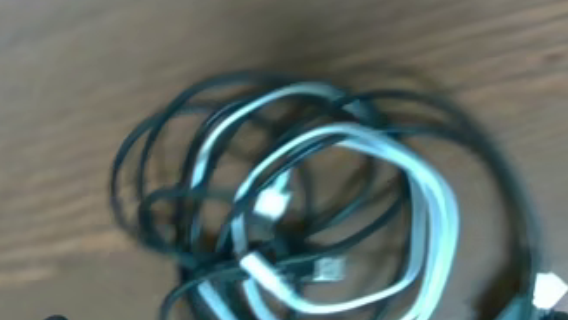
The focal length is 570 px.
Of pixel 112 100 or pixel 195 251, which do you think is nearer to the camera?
pixel 195 251

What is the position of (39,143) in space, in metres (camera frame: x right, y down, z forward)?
(-0.145, -0.010, 0.341)

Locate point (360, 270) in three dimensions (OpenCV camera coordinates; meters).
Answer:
(0.039, 0.056, 0.286)

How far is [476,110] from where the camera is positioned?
0.940ft

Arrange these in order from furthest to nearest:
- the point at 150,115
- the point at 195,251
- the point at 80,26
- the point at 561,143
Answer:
the point at 80,26, the point at 150,115, the point at 195,251, the point at 561,143

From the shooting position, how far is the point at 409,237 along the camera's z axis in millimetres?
283

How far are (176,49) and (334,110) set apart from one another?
10.3 centimetres

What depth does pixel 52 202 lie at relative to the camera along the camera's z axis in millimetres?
332

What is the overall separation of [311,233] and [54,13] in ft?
0.70

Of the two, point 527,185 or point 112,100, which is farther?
point 112,100

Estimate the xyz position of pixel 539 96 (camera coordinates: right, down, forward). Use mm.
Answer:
(130, -32, 281)

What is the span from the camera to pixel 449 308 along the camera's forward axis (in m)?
0.27

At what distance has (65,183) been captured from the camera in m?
0.33

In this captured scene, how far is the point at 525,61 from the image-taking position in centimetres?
28.5

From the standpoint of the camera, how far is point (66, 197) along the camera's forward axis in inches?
13.01

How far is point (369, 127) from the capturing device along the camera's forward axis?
11.33 inches

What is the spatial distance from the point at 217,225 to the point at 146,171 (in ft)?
0.17

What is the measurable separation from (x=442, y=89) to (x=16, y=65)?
0.846ft

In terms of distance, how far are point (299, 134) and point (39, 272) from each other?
0.17 m

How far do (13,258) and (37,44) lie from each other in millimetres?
130

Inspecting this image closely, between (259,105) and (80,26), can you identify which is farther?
(80,26)

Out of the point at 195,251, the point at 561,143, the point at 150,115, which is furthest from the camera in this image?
the point at 150,115

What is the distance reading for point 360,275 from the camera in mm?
285
